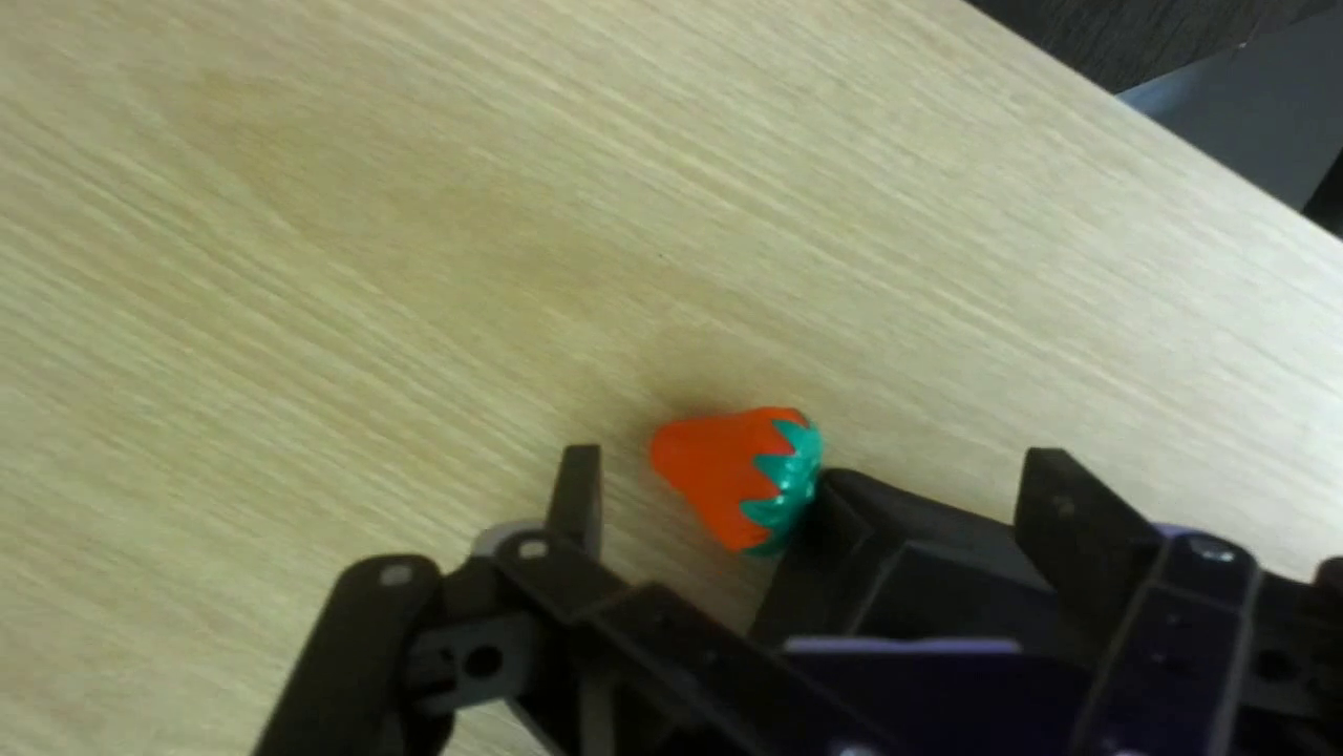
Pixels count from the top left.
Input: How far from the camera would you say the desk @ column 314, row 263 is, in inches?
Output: About 9.3 in
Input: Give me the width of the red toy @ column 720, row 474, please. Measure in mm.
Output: About 40 mm
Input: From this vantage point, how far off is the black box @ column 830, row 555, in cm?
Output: About 20.6 cm
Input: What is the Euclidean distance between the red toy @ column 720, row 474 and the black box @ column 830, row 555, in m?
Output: About 0.037 m
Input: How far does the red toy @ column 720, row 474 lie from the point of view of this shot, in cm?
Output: About 21.3 cm
